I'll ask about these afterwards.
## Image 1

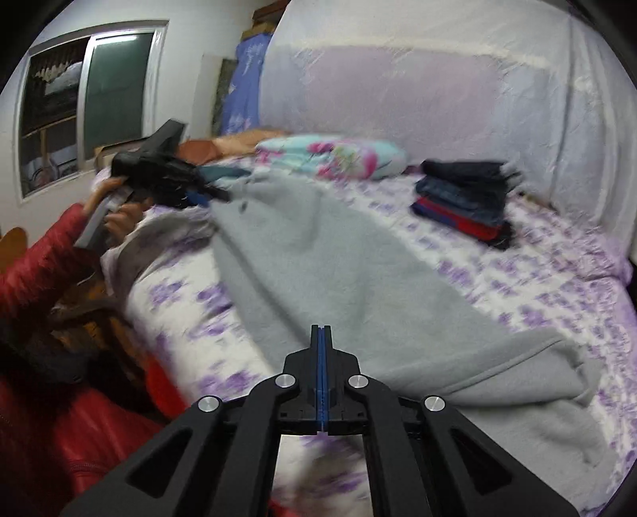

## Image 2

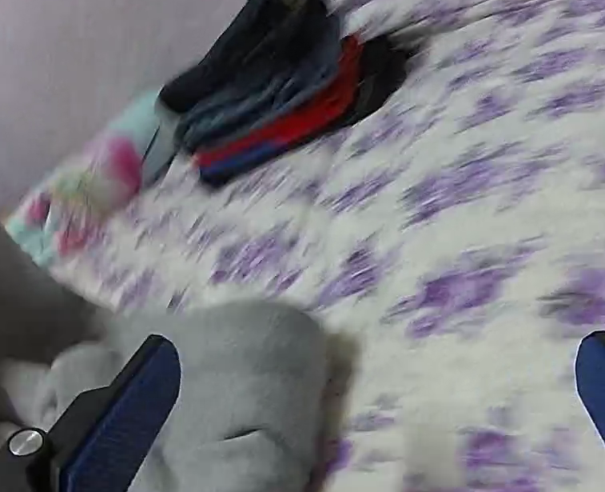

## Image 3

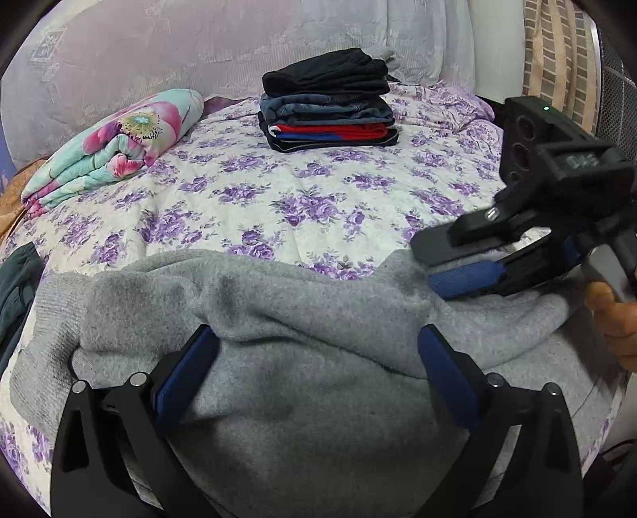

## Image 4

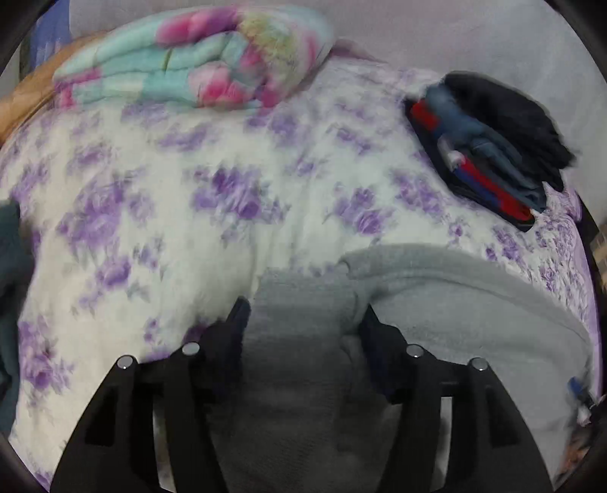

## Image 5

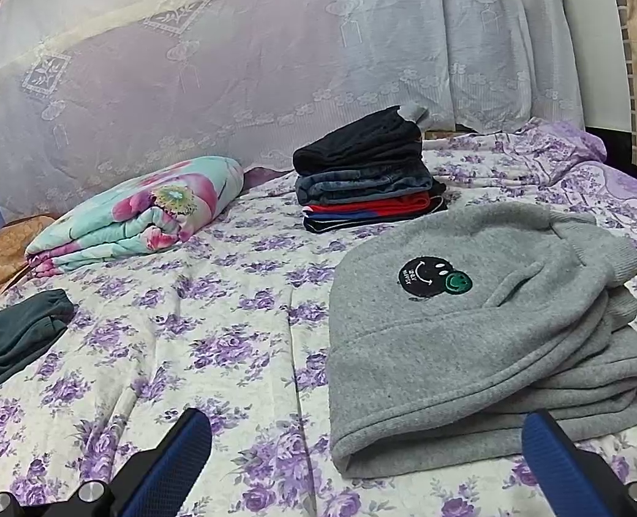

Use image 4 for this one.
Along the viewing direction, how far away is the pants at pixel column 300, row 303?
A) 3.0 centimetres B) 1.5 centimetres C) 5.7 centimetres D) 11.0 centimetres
D
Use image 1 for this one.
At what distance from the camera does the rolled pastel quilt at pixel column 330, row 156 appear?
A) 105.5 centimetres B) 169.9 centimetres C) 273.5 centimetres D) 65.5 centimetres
D
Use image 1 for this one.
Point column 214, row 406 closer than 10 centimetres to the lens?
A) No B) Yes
B
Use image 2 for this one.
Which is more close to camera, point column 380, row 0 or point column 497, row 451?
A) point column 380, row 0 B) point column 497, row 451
B
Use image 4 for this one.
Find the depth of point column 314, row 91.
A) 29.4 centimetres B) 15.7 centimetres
A
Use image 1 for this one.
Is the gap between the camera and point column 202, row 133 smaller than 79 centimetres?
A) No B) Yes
A
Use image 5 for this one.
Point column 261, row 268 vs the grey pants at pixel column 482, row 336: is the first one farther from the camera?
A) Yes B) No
A
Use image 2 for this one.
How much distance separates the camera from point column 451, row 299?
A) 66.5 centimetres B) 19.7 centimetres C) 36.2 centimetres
B
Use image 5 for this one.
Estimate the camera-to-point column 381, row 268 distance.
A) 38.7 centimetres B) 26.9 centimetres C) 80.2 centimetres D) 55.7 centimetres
B
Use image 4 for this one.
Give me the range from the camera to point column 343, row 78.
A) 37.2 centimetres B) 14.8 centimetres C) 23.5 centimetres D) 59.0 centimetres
A
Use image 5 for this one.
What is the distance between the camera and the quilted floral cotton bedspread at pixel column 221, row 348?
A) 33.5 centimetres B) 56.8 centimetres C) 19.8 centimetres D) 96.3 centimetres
A
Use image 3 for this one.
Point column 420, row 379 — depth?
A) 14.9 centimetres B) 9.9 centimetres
B
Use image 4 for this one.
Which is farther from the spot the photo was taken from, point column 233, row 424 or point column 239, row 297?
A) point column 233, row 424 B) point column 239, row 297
B
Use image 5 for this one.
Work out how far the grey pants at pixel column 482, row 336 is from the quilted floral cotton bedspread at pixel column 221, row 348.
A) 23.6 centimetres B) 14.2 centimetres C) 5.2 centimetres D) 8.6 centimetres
A
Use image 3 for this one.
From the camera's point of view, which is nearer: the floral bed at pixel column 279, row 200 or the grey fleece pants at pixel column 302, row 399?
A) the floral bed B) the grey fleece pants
B
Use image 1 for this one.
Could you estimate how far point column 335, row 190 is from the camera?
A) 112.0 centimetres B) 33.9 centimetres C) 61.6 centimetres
C
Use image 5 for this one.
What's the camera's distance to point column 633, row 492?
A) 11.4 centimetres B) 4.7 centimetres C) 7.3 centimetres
B
